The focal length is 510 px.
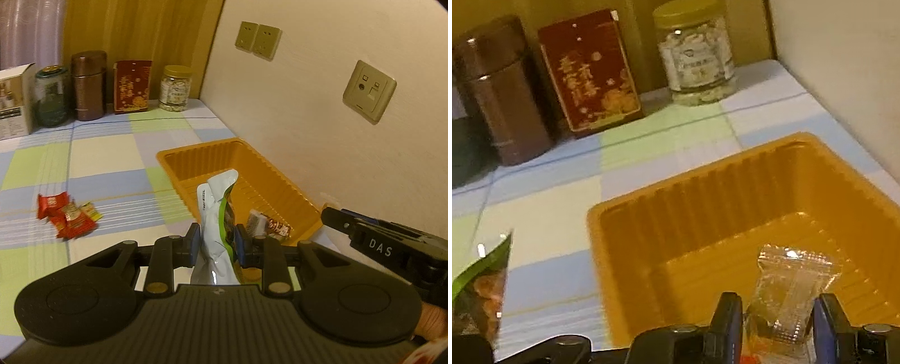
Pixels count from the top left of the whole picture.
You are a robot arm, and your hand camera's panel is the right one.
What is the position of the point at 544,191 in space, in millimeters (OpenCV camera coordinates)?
(-166, 12, 643)

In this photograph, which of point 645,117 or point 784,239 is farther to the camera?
point 645,117

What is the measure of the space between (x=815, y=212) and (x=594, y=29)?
15.41 inches

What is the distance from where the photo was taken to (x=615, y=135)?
71.9 cm

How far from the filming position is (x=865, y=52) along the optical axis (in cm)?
46.8

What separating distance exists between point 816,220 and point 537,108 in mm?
443

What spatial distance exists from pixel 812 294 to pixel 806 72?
0.595m

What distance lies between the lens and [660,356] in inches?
3.35

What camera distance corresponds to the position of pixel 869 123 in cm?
50.9

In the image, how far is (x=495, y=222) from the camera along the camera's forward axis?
24.14 inches

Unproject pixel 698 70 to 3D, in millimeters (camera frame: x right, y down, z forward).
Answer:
(29, -151, 699)

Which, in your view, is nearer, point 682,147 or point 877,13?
point 877,13

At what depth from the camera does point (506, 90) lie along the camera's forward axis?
68.5 centimetres

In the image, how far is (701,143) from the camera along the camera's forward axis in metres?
0.636

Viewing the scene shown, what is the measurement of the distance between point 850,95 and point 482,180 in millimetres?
514

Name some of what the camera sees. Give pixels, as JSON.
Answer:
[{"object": "clear-wrapped sweet", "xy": [788, 292]}]

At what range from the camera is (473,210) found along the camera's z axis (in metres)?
0.656

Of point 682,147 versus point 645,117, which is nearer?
point 682,147
